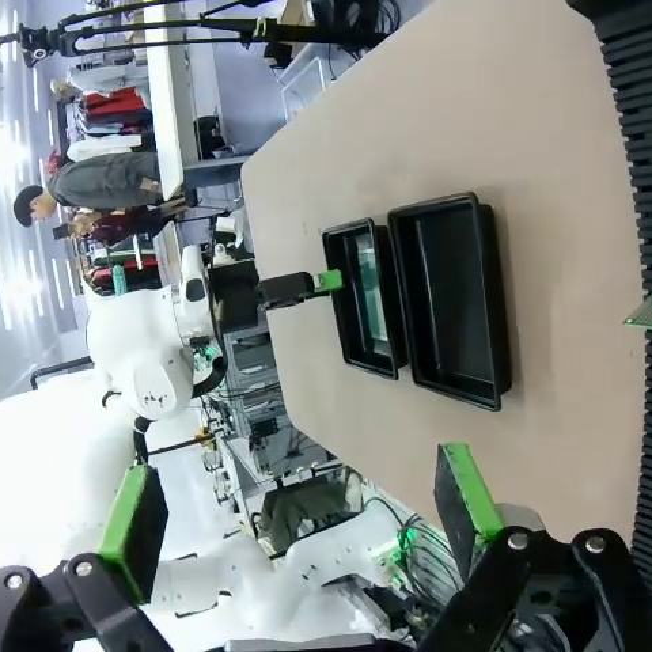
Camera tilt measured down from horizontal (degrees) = 23
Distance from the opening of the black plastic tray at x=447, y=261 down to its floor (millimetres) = 28
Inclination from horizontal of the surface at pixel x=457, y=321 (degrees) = 2
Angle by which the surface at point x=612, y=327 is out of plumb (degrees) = 90
